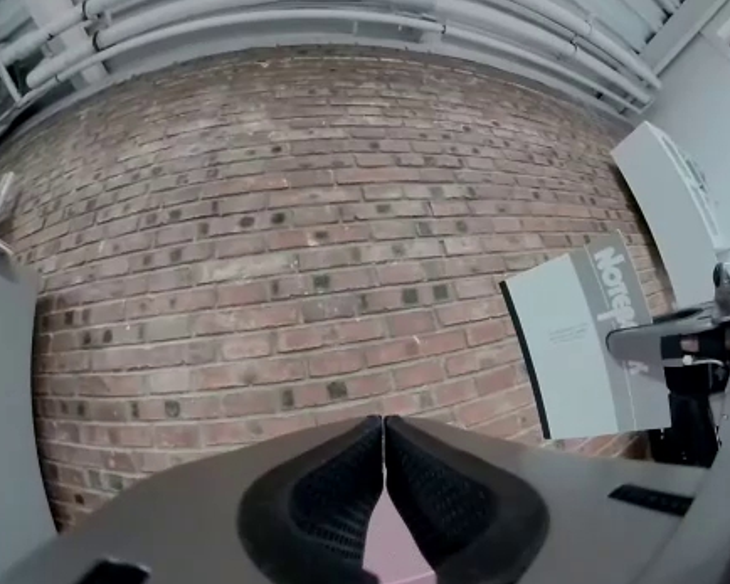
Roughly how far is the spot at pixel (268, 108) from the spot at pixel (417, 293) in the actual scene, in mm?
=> 776 mm
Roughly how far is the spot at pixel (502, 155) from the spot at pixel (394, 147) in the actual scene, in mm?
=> 414 mm
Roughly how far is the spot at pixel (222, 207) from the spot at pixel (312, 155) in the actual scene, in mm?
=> 285 mm
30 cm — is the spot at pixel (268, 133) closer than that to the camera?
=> no
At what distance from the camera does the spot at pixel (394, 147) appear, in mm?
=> 719 mm
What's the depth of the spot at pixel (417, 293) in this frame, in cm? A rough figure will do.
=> 59 cm
